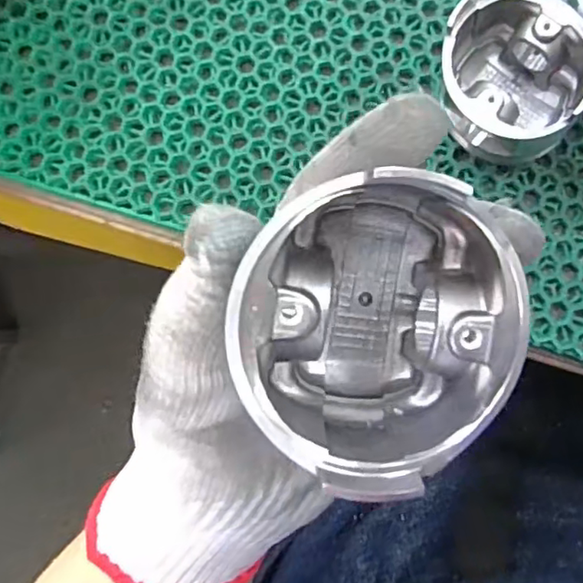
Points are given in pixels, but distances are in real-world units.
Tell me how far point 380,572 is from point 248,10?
0.328 metres

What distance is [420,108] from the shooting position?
0.158 m

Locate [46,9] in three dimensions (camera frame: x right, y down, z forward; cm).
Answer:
(-12.3, -15.2, 33.8)

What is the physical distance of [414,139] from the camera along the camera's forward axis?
16.0 centimetres

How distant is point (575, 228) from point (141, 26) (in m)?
0.254

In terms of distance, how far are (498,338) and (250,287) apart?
0.196 feet

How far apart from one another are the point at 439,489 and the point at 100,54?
32.9 centimetres

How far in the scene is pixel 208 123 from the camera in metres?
0.316

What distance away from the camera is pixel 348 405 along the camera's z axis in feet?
0.556

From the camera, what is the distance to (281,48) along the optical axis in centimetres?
30.9

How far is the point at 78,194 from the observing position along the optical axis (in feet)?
1.075

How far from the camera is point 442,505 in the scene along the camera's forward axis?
370 millimetres

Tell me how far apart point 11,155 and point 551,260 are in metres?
0.281

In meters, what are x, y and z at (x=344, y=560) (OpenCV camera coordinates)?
(0.039, 0.161, 0.373)

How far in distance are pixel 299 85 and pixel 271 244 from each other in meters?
0.200

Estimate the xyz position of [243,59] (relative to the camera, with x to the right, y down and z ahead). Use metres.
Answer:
(-0.022, -0.125, 0.314)

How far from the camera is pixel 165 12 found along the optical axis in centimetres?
32.3

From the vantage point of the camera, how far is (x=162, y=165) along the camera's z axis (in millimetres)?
320
